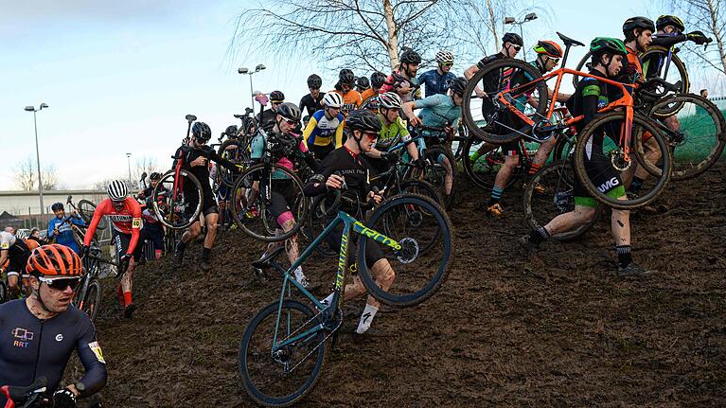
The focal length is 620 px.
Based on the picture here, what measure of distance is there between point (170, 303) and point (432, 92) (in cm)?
519

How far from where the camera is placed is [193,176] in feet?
30.9

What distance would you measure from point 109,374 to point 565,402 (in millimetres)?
5137

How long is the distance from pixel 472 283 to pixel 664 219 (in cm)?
285

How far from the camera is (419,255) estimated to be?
18.7ft

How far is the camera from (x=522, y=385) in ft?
17.1

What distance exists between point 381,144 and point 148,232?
675cm

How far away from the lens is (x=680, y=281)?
6.39m

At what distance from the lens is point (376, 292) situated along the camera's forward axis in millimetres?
5223

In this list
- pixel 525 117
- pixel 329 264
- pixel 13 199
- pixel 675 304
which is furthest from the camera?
pixel 13 199

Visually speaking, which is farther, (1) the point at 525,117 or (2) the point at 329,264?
(2) the point at 329,264

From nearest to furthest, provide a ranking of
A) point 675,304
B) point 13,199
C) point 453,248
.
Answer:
point 453,248, point 675,304, point 13,199

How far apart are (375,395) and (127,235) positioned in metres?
5.63

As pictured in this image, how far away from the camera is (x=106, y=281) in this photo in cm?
1320

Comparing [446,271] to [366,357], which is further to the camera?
[366,357]

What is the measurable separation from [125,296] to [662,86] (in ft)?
26.0

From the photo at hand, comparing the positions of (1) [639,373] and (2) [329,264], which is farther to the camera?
(2) [329,264]

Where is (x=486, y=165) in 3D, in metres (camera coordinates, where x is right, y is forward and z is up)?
(2.04, 10.18, 0.64)

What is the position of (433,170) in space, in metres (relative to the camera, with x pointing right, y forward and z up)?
(1.01, 8.93, 0.48)

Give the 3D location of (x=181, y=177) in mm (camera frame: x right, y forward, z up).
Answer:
(-2777, 9451, 405)

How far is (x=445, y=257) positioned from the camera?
16.2 feet

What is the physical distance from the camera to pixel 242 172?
27.5ft

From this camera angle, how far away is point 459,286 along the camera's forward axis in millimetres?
7208
